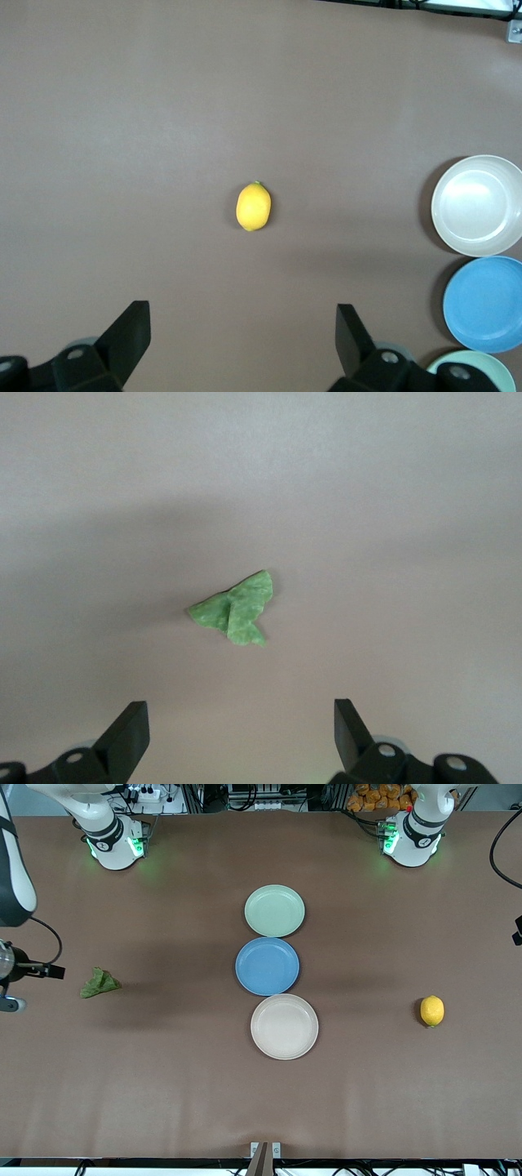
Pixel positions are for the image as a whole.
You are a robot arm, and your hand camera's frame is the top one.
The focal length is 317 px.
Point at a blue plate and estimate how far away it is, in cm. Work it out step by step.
Pixel: (485, 303)
Edge pixels: (482, 258), (482, 351)
Size in pixels = 351 - 258 = 93 px
Actual size ~ 18.7 cm
Depth = focal length * actual size / size in pixels = 317 * 18.7 / 93 = 63.7 cm
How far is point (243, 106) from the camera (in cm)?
61.0
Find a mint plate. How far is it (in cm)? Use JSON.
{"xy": [491, 366], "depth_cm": 63.4}
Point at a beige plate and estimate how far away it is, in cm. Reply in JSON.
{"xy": [477, 204], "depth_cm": 62.3}
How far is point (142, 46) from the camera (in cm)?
60.0
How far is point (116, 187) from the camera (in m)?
0.618
